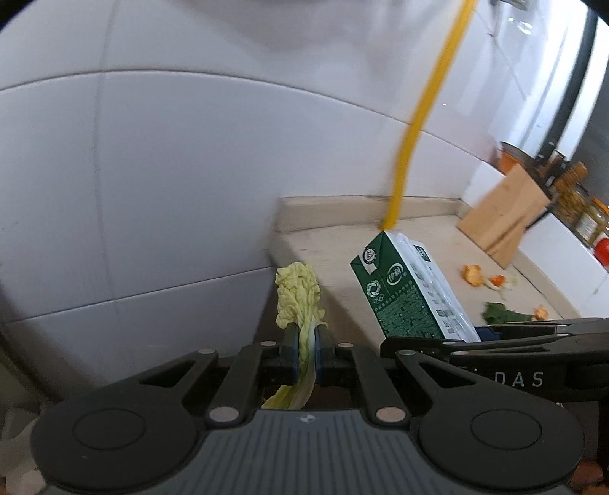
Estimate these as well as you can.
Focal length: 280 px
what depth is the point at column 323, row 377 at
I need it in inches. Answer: 3.7 inches.
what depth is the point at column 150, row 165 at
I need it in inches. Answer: 8.3 inches.
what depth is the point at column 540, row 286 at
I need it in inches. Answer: 19.9 inches.
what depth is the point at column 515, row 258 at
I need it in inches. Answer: 21.9 inches.
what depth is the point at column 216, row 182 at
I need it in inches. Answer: 10.4 inches.
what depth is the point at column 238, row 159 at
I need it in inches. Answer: 10.2 inches.
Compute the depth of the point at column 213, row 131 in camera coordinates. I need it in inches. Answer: 8.8 inches.
